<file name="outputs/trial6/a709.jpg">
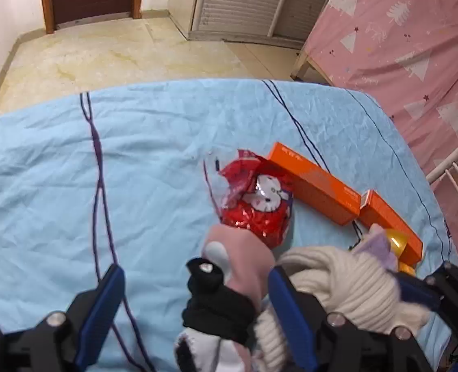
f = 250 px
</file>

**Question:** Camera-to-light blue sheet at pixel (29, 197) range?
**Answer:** 0.140 m

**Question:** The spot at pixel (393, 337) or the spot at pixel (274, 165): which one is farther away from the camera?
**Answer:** the spot at pixel (274, 165)

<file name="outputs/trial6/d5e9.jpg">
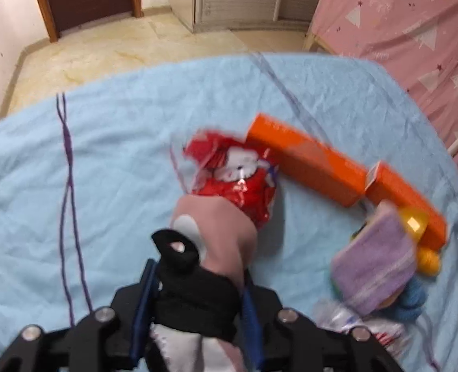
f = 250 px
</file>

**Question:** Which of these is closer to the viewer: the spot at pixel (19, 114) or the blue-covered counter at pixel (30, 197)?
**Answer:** the blue-covered counter at pixel (30, 197)

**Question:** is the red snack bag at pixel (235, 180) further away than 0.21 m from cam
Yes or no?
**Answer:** no

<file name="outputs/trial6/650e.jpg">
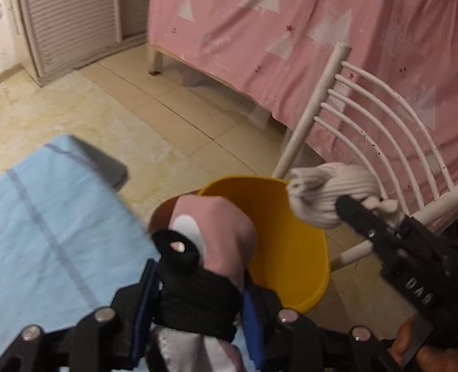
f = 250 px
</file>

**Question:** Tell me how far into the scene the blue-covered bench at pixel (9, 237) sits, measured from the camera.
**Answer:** 0.168 m

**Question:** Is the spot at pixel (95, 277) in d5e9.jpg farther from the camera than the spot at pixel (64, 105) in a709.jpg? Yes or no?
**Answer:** no

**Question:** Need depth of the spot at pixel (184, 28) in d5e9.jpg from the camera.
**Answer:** 1.764 m

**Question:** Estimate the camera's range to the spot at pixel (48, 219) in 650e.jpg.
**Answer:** 0.189 m

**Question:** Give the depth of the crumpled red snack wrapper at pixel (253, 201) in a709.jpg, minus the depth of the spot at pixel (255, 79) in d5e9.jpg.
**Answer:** -0.070 m

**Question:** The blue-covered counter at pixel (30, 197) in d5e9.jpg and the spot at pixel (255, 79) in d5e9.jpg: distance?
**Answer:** 0.222 m

